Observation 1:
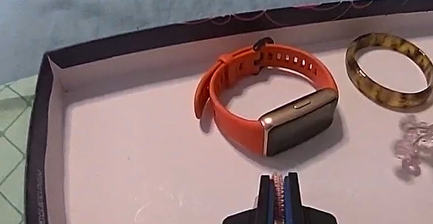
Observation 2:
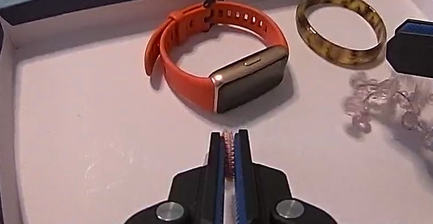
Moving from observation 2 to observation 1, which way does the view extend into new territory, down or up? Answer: up
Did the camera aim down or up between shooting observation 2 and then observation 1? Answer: up
